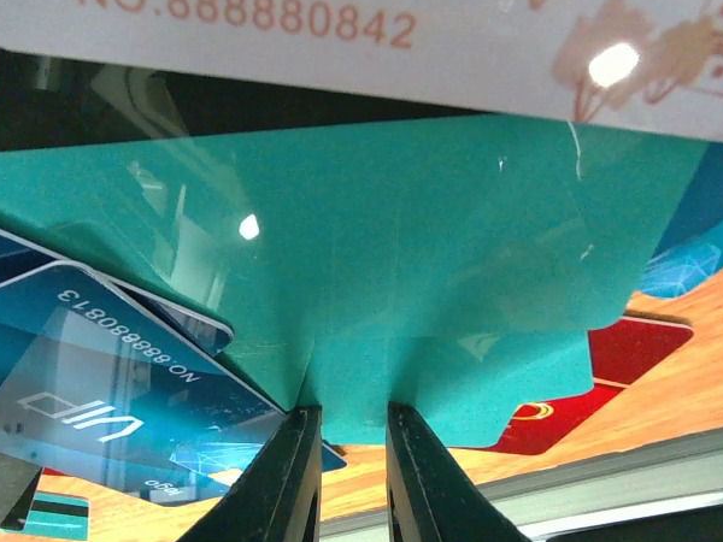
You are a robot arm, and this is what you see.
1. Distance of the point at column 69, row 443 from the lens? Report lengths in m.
about 0.094 m
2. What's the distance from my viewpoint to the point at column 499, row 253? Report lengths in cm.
about 5.7 cm
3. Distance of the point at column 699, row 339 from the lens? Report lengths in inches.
about 3.1 in
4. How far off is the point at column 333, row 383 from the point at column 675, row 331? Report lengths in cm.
about 5.6 cm
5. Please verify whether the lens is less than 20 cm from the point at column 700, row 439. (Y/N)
Y
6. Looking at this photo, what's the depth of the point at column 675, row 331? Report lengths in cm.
about 7.6 cm
